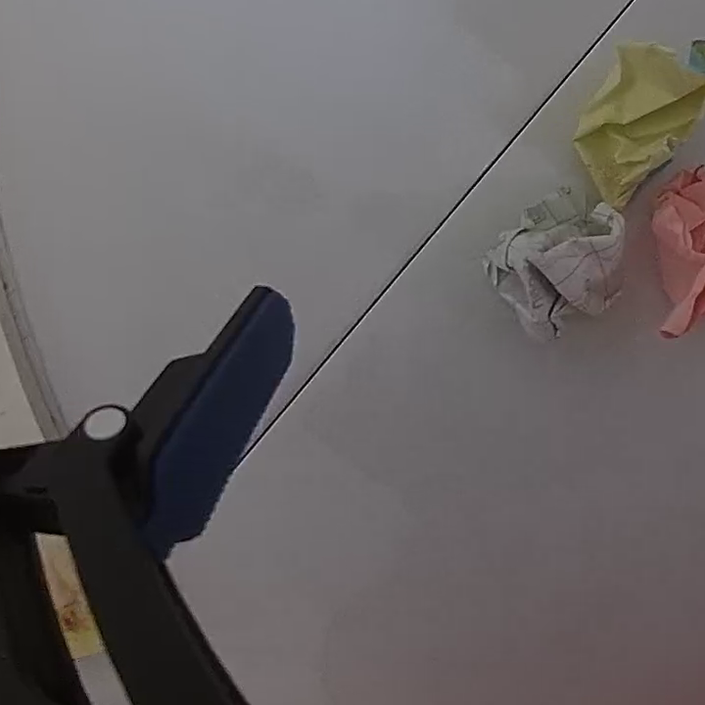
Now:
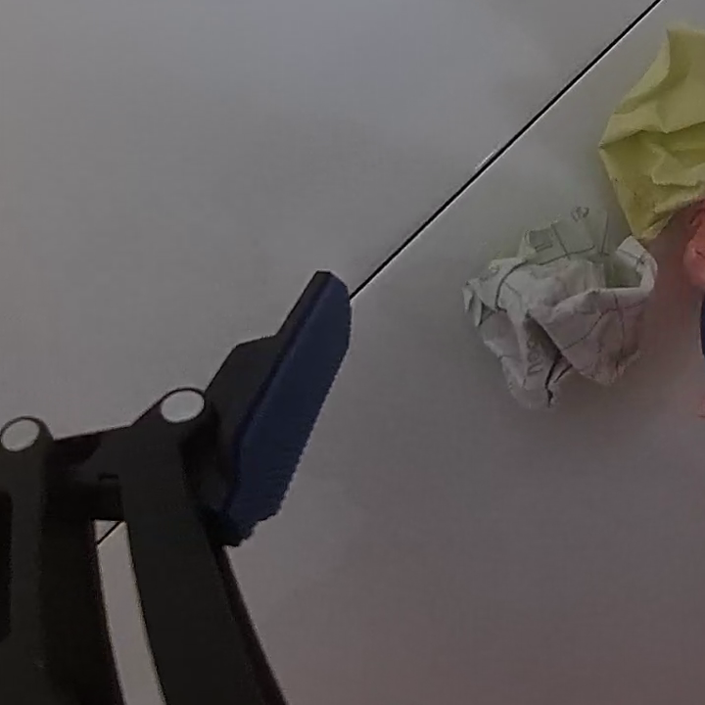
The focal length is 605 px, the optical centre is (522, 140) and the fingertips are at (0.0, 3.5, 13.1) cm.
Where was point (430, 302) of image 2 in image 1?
[456, 275]
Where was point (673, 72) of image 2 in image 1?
[624, 78]
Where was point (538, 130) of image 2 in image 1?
[524, 138]
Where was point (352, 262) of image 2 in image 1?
[392, 255]
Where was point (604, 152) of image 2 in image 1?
[578, 144]
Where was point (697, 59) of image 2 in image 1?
[641, 65]
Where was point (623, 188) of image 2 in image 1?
[595, 170]
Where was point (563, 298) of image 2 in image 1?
[552, 247]
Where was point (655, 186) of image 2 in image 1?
[619, 165]
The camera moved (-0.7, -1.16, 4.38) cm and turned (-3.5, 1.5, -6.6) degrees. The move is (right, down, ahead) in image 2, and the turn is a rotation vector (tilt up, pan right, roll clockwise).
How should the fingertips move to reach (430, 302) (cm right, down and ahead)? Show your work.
In image 1: (456, 275)
Lens distortion: small
With the camera's turn undone = (456, 275) rotated by (3.5, -1.5, 6.6) degrees = (428, 228)
Disparity in y = 228 - 302 = -74 px
Pixels from centre = 228 - 140 = 88 px
Depth = (focal length × move down - pixels from centre × move ahead) / disparity = (605 × (-1.16) - 88 × 4.38) / (-74) = (-701.8 - 385.44) / (-74) = -1087.24 / (-74) = 14.7 cm
Right of the camera ≈ -2.3 cm
Down from the camera ≈ 4.1 cm
From the fingertips = (right, down, depth) - fingertips = (-2.3, 4.1, 14.7) - (0.0, 3.5, 13.1) = (-2.3, 0.6, 1.6) cm
Between the fingers? maybe
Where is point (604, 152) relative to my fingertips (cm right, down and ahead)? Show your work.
In image 1: (578, 144)
Lens distortion: small
With the camera's turn undone = (578, 144) rotated by (3.5, -1.5, 6.6) degrees = (563, 113)
Disparity in x = 563 - 604 = -41 px
Pixels from centre = 563 - 522 = 41 px
Depth = (focal length × move right - pixels from centre × move ahead) / disparity = (605 × (-0.7) - 41 × 4.38) / (-41) = (-423.5 - 179.58) / (-41) = -603.08 / (-41) = 14.7 cm
Right of the camera = (x - centre x) × depth / focal length = (604 - 522) × 14.7 / 605 = 2.0 cm
Down from the camera = (y - centre y) × depth / focal length = (152 - 140) × 14.7 / 605 = 0.3 cm
From the fingertips = (right, down, depth) - fingertips = (2.0, 0.3, 14.7) - (0.0, 3.5, 13.1) = (2.0, -3.2, 1.6) cm
Between the fingers? no
